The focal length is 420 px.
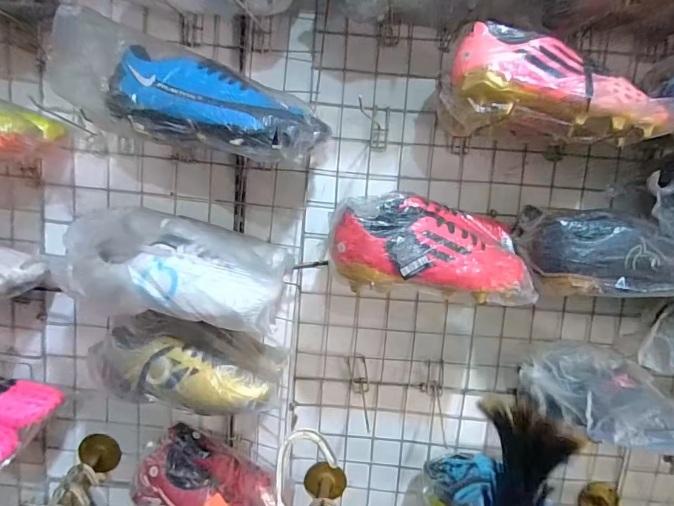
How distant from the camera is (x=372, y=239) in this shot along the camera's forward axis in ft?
1.651

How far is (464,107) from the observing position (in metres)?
0.510

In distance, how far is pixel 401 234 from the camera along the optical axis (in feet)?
1.651

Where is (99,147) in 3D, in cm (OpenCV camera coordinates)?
(-37.9, -16.8, 66.9)

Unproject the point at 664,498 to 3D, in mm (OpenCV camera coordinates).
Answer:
(589, 441, 753)

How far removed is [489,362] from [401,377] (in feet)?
0.501

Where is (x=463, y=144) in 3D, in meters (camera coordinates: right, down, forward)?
(0.200, -0.172, 0.660)

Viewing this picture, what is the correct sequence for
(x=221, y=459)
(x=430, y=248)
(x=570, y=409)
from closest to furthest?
(x=430, y=248), (x=570, y=409), (x=221, y=459)

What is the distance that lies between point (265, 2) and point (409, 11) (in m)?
0.211

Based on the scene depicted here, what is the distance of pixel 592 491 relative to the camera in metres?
0.761

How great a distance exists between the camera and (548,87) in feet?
1.533

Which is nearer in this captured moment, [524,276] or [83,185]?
[524,276]

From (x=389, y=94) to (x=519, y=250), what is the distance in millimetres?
308

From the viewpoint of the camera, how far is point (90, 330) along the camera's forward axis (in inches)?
28.54

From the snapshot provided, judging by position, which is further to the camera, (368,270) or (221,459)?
(221,459)

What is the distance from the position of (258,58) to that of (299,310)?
1.339 ft

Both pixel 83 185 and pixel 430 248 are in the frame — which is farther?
pixel 83 185

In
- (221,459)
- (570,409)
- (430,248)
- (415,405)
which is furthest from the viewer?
(415,405)

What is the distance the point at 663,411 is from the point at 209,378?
23.66 inches

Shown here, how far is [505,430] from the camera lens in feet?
1.399

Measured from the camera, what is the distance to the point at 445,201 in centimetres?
67.9

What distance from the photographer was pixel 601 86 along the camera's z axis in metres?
0.466

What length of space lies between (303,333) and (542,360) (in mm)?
378
